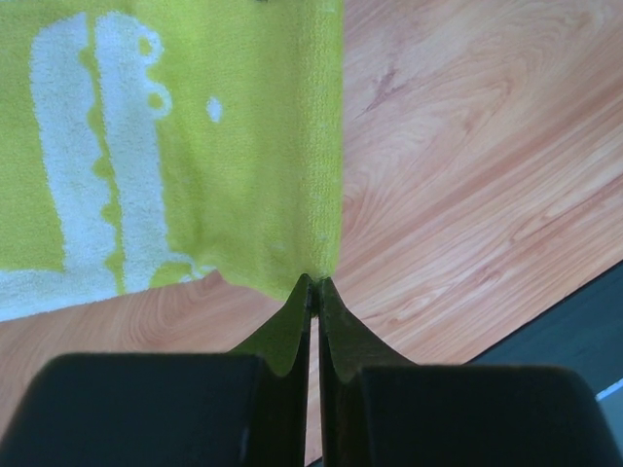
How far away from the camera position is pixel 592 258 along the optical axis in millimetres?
264

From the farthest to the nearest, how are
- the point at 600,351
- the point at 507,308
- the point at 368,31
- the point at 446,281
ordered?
the point at 600,351, the point at 507,308, the point at 446,281, the point at 368,31

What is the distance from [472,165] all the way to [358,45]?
0.09 m

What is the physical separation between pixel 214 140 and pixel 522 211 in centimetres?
18.8

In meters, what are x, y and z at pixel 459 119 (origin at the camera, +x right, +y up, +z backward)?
(0.076, 0.063, -0.202)

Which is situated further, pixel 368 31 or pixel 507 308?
pixel 507 308

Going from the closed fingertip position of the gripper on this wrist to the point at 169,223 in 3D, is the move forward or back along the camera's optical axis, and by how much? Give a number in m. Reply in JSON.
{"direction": "forward", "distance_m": 0.031}

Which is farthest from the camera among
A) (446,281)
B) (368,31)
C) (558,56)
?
(446,281)

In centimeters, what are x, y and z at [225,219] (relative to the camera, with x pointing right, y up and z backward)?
(-4.3, 0.8, -17.6)

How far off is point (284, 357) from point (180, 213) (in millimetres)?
124

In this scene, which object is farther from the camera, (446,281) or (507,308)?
(507,308)

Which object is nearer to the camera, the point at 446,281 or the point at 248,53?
the point at 248,53

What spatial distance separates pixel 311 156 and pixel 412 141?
7.8 centimetres

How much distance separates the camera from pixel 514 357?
0.28m

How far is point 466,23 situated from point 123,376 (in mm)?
209

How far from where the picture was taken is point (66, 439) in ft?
0.10

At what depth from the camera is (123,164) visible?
0.17m

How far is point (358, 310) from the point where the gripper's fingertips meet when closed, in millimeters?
99

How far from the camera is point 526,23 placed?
0.19m

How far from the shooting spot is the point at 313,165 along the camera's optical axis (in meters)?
0.15

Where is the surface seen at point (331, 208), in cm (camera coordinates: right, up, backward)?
(0.5, 1.1, -14.7)

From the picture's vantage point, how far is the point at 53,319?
200 millimetres

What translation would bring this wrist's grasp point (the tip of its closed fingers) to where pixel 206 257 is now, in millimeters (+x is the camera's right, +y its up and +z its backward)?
(-53, 10, -36)

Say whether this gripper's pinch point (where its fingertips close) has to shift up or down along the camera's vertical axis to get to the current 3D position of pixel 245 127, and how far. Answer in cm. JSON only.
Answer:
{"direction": "up", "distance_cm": 6.7}

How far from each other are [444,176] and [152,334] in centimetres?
18.9

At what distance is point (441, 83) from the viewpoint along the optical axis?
0.630 ft

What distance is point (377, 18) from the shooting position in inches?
6.84
